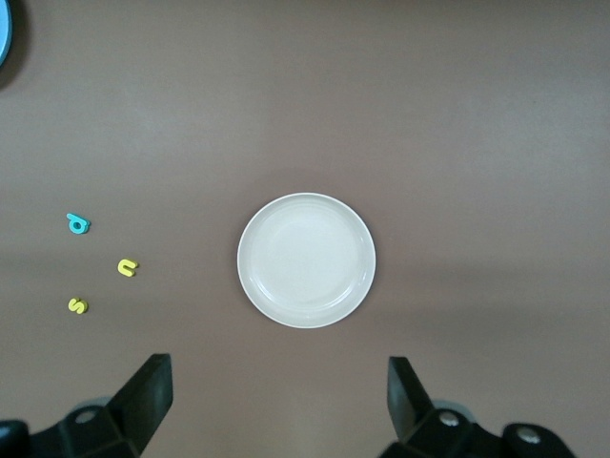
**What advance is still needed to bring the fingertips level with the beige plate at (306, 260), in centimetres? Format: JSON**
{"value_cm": 38.2}

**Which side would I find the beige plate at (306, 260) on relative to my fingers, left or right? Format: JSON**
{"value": "right"}

